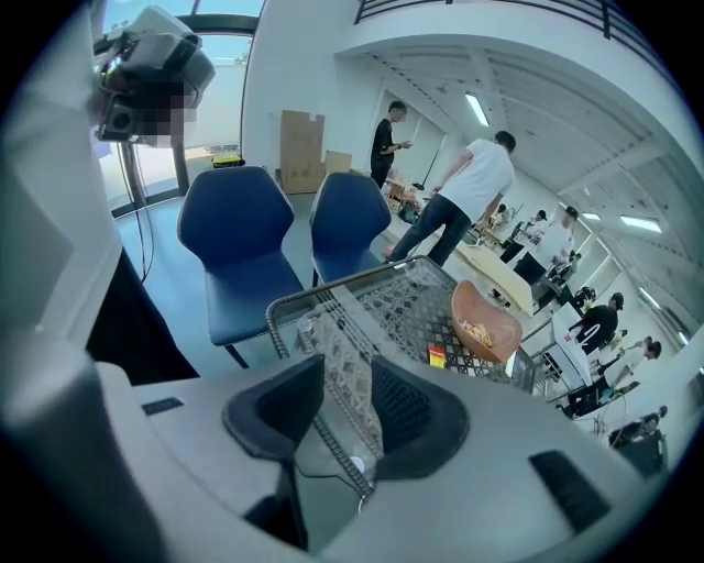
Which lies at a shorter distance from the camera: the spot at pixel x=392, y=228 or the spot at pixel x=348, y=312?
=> the spot at pixel x=348, y=312
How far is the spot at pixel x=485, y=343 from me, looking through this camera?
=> about 0.349 meters
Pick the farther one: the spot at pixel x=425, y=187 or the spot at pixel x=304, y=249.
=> the spot at pixel x=425, y=187
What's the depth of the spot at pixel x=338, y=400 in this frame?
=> about 0.246 meters
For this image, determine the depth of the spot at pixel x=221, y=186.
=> about 0.474 meters
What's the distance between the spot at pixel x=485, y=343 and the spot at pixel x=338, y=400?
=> about 0.391 meters
